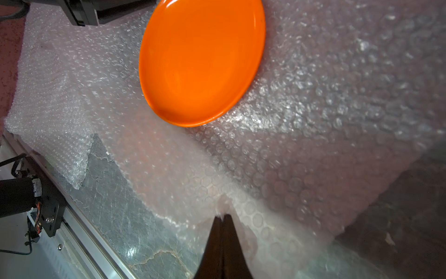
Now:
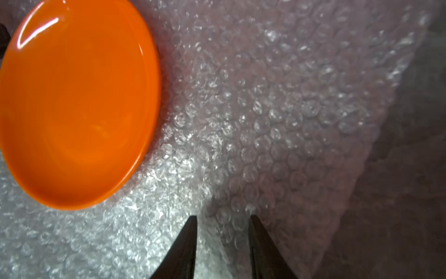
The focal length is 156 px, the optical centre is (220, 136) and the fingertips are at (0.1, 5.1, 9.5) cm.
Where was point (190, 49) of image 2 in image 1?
[289, 39]
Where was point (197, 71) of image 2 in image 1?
[290, 58]
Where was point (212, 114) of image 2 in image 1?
[291, 93]
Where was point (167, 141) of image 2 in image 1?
[250, 102]
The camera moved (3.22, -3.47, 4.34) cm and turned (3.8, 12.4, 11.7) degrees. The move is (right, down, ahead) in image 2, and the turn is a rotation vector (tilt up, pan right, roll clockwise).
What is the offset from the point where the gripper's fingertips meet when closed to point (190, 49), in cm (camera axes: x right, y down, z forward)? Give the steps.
In image 1: (289, 39)
Lens distortion: small, but non-square pixels can throw off triangulation
Depth by eye ≈ 11.2 cm
Right of the camera ≈ -2.2 cm
Down from the camera ≈ -5.8 cm
From the fingertips = (right, down, depth) − fingertips = (-2.2, -5.8, 11.2) − (0.1, 5.1, 9.5) = (-2.3, -10.9, 1.7) cm
Would closing now pinch that exact spot? no
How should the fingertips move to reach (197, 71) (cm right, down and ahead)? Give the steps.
In image 1: (290, 58)
Lens distortion: small
With the camera's turn undone = (290, 58) rotated by (-3.8, -12.4, -11.7) degrees = (237, 66)
Parallax in x = 237 − 197 = 40 px
Pixels from centre = 237 − 220 = 17 px
Depth = (focal length × move right − pixels from centre × move ahead) ÷ parallax = (156 × 3.22 − 17 × 4.34) ÷ 40 = (502.32 − 73.78) ÷ 40 = 428.54 ÷ 40 = 10.7 cm
Right of the camera ≈ -1.5 cm
Down from the camera ≈ -4.2 cm
From the fingertips = (right, down, depth) − fingertips = (-1.5, -4.2, 10.7) − (0.1, 5.1, 9.5) = (-1.6, -9.3, 1.2) cm
Would closing now pinch that exact spot? no
